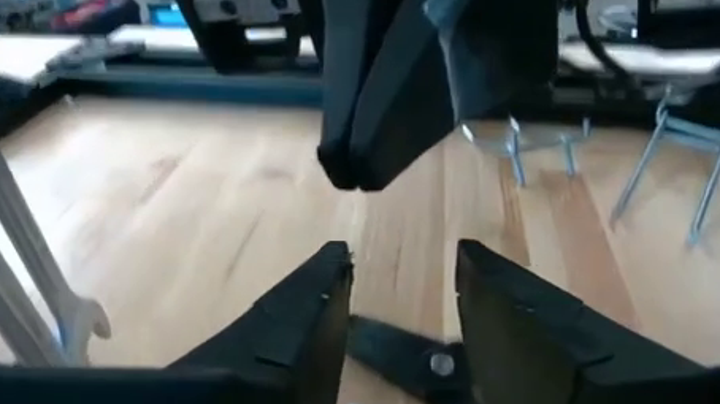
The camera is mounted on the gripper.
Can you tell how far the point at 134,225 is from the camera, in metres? 0.291 m.
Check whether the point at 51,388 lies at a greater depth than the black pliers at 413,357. No.
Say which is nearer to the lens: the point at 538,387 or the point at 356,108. The point at 538,387.
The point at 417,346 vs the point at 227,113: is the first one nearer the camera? Yes.
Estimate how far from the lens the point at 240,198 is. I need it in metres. 0.311 m.
